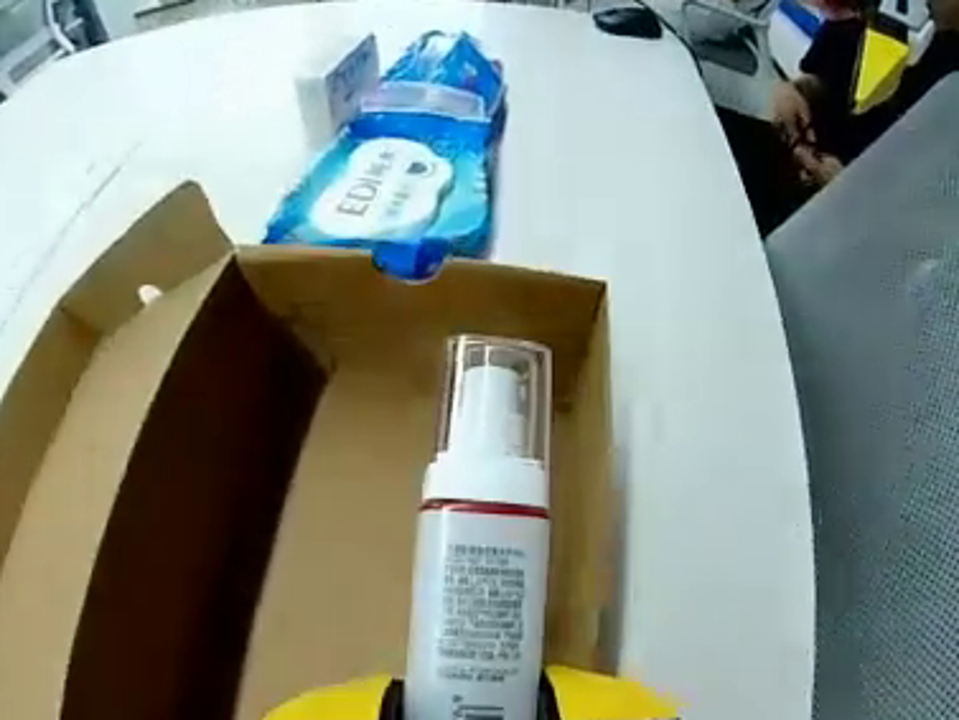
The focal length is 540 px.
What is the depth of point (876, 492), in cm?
23.3
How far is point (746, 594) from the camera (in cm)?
22.8
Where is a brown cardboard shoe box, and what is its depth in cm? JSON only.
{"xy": [179, 550], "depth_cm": 18.1}
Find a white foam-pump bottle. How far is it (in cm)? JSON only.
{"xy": [484, 512], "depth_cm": 10.9}
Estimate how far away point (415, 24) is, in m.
0.529
